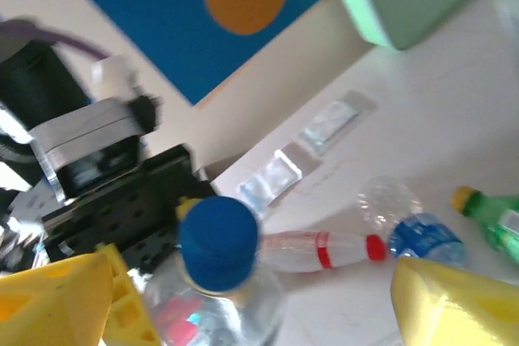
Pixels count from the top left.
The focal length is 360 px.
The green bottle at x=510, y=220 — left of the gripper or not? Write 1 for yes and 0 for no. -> 0
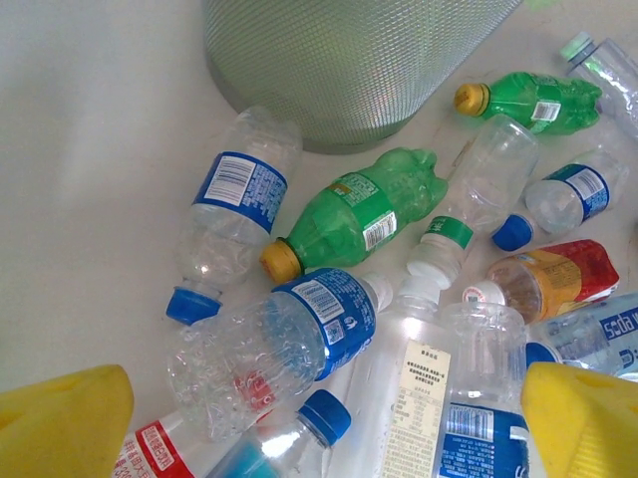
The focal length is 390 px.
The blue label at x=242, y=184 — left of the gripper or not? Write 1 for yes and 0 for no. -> 1
